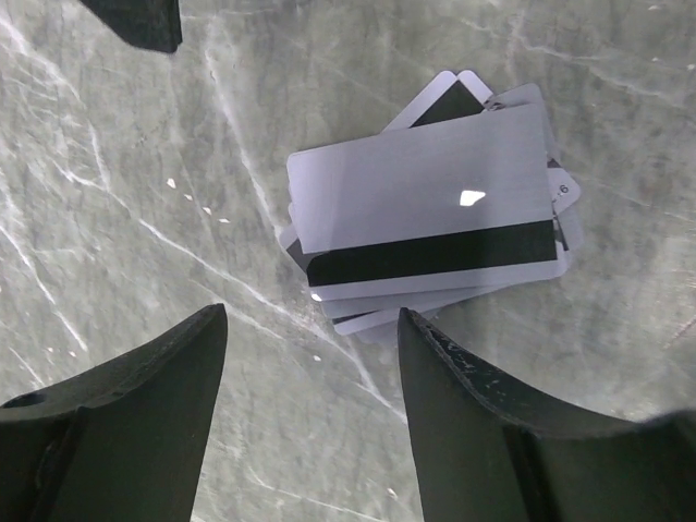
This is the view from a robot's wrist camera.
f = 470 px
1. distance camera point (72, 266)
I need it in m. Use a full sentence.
In camera coordinates, point (72, 266) has a depth of 0.22 meters.
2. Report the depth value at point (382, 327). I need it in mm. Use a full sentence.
Point (382, 327) sits 178 millimeters from the camera.
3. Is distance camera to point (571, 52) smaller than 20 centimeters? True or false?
true
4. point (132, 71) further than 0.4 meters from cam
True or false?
false
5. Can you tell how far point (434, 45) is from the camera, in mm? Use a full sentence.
The depth of point (434, 45) is 153 millimeters.
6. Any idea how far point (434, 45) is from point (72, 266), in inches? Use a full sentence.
The real-world distance between point (434, 45) and point (72, 266) is approximately 8 inches.
